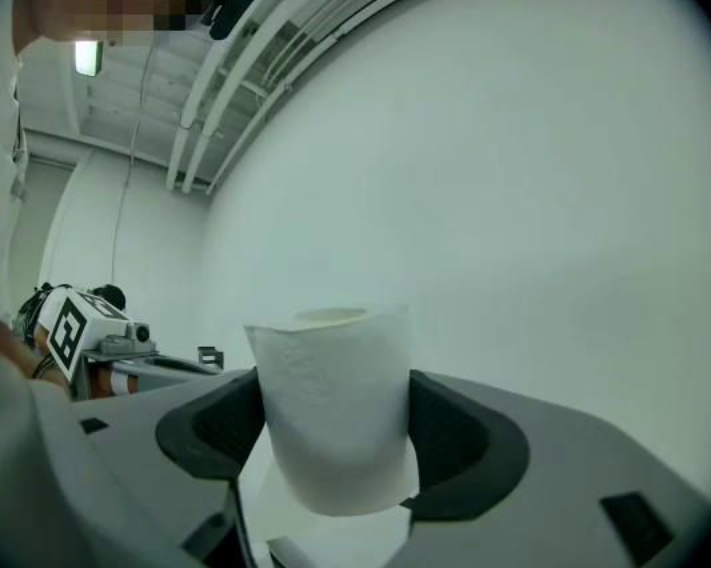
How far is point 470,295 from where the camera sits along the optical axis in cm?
28.7

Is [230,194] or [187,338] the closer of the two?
[230,194]

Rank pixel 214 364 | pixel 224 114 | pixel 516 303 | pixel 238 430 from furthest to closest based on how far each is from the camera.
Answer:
pixel 224 114, pixel 214 364, pixel 516 303, pixel 238 430

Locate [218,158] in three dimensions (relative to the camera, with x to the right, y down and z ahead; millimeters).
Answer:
(-1435, -1332, 1603)

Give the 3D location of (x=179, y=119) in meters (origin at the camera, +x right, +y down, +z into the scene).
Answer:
(-1.230, -1.170, 0.839)

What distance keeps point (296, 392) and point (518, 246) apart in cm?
32.8

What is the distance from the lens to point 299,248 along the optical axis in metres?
0.574

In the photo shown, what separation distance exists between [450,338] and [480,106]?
441 mm

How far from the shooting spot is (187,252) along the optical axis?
1604 mm

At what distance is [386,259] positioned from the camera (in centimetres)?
38.8

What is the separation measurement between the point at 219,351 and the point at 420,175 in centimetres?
119.6

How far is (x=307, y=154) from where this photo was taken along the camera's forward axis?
0.632m

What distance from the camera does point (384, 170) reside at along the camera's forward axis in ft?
1.363

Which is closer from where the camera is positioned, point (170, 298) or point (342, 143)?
point (342, 143)

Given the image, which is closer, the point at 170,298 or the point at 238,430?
the point at 238,430

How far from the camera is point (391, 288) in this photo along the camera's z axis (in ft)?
1.221

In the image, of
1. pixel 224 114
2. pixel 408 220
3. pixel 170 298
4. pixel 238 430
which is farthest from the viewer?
pixel 170 298

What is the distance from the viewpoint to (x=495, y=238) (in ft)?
0.890

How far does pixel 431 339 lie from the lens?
0.313 m

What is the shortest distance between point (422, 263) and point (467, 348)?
15.4 centimetres

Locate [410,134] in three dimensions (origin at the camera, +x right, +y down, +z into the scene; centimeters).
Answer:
(13.1, -33.4, 38.2)

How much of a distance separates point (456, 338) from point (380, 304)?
5.75 inches

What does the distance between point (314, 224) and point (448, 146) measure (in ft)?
1.263
